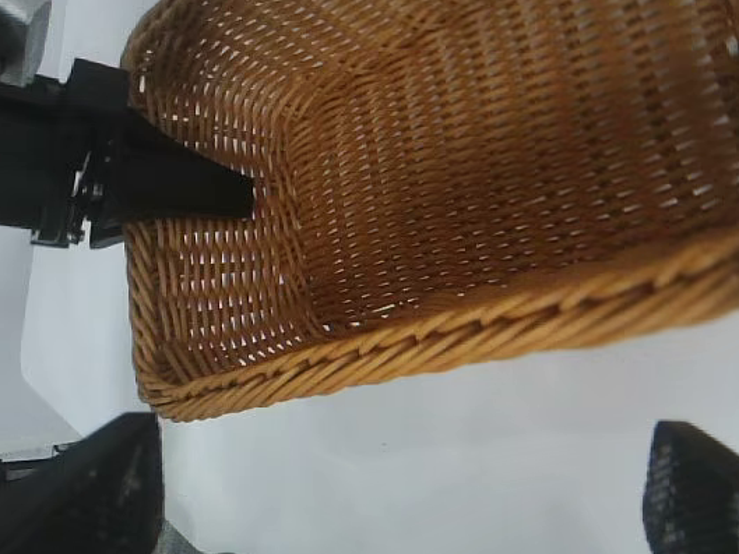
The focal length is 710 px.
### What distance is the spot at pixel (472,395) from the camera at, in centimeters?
33.3 cm, roughly.

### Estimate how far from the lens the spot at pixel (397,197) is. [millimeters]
Estimated at 354 mm.

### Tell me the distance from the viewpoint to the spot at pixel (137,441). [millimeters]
Its depth is about 110 mm.

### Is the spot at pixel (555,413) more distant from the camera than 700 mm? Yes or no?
No.

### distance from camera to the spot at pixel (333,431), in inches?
15.7 in from the camera.

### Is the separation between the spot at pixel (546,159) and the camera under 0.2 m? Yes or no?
No.

